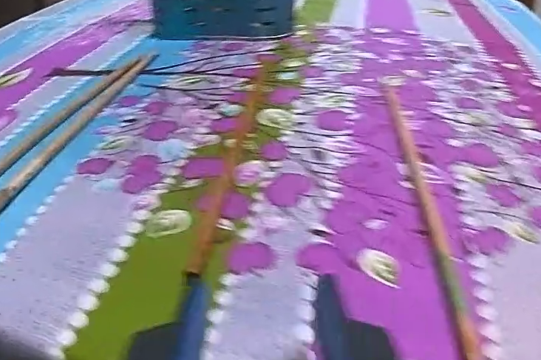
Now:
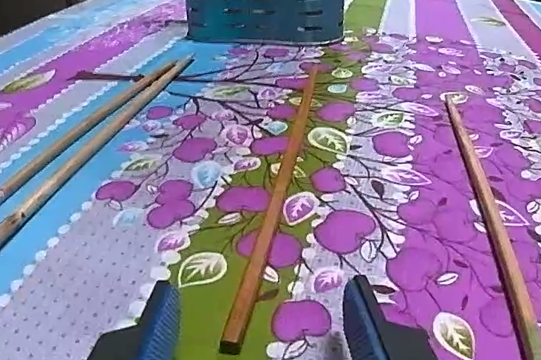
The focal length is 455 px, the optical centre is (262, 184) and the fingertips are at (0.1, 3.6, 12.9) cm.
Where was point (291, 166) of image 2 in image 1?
[243, 140]
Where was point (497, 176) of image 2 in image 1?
[426, 144]
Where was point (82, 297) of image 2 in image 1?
[69, 250]
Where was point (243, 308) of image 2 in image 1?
[202, 249]
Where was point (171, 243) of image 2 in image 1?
[143, 204]
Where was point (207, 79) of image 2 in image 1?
[171, 71]
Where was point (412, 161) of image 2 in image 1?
[351, 133]
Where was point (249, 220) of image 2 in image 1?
[208, 183]
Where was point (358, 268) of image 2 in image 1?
[299, 218]
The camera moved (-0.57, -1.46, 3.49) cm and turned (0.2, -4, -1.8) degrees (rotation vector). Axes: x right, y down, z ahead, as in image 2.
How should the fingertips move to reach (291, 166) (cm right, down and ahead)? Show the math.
Match in image 1: (243, 140)
Lens distortion: small
Corrected for the turn = (243, 140) rotated by (-0.2, 4, 1.8) degrees = (276, 142)
Parallax in y = 142 - 166 = -24 px
Pixels from centre = 142 - 184 = -42 px
Depth = (focal length * move down - pixels from centre * move ahead) / parallax = (455 * (-1.46) - (-42) * 3.49) / (-24) = (-664.3 - (-146.58)) / (-24) = -517.72 / (-24) = 21.6 cm
Right of the camera = (x - centre x) * depth / focal length = (291 - 262) * 21.6 / 455 = 1.4 cm
Down from the camera = (y - centre y) * depth / focal length = (166 - 184) * 21.6 / 455 = -0.9 cm
From the fingertips = (right, down, depth) - fingertips = (1.4, -0.9, 21.6) - (0.1, 3.6, 12.9) = (1.3, -4.5, 8.7) cm
If I closed now, would that point be between the fingertips? no
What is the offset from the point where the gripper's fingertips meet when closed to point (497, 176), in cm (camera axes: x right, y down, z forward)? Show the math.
Match in image 1: (426, 144)
Lens distortion: too large to triangulate
Depth ~ 20.4 cm
Right of the camera ~ 11.6 cm
Down from the camera ~ -0.4 cm
From the fingertips = (right, down, depth) - fingertips = (11.6, -0.4, 20.4) - (0.1, 3.6, 12.9) = (11.5, -4.0, 7.5) cm
If I closed now, would that point be between the fingertips? no
